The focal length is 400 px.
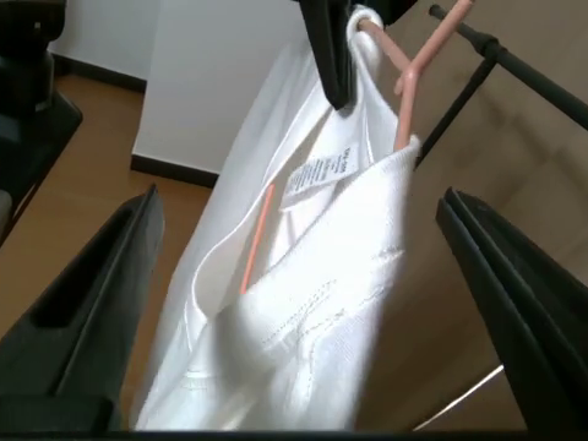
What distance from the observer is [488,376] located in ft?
2.733

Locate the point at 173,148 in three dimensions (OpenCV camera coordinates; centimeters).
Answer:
(-56.5, -33.6, 182.4)

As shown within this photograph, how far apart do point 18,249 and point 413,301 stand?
126.0cm

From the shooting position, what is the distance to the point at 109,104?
2094mm

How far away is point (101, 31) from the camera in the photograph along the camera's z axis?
198.8 cm

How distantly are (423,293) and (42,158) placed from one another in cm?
92.8

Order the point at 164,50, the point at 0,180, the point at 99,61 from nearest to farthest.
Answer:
the point at 0,180
the point at 164,50
the point at 99,61

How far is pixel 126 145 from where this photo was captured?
1.902m

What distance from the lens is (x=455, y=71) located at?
104.4cm

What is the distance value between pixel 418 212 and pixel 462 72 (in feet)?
1.215

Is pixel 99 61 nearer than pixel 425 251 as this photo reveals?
No

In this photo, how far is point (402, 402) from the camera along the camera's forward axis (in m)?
1.084

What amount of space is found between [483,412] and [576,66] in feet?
2.299

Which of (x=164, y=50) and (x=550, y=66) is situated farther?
(x=164, y=50)

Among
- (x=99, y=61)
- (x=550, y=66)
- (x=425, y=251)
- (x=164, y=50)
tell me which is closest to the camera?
(x=550, y=66)

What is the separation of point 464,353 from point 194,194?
1386mm

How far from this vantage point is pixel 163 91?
1.655m

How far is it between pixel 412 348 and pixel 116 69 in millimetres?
2029

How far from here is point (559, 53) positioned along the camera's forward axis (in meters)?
0.775

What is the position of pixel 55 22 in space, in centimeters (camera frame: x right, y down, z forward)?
(-26.6, -22.1, 42.3)

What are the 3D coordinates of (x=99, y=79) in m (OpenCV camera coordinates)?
(-1.087, -0.793, 2.149)

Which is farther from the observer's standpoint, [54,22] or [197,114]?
[197,114]

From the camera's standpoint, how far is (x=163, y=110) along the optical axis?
5.602 ft
